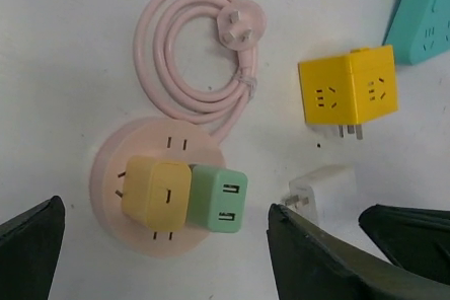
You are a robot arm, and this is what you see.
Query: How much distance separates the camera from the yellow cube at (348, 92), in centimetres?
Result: Roughly 32.7 centimetres.
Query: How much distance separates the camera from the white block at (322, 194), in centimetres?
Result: Roughly 35.5 centimetres.
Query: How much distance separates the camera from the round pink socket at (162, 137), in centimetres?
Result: Roughly 27.7 centimetres.
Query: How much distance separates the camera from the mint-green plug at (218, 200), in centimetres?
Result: Roughly 24.9 centimetres.
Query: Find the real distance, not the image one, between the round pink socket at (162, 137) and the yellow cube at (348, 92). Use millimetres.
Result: Roughly 164 millimetres.
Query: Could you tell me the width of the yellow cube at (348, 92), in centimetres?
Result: Roughly 8.1 centimetres.
